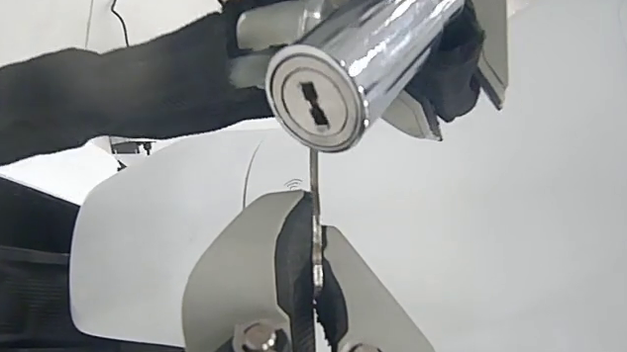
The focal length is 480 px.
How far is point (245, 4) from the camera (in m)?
0.124
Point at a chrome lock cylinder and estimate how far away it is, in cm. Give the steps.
Location: (376, 44)
Edges: (338, 7), (401, 91)
Apparent span = sqrt((401 - 338)**2 + (91 - 7)**2) = 105 px
Physical span ~ 1.8 cm
Depth = focal length * physical span / apparent span = 480 * 1.8 / 105 = 8.2 cm
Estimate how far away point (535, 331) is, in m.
0.261
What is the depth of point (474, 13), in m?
0.118
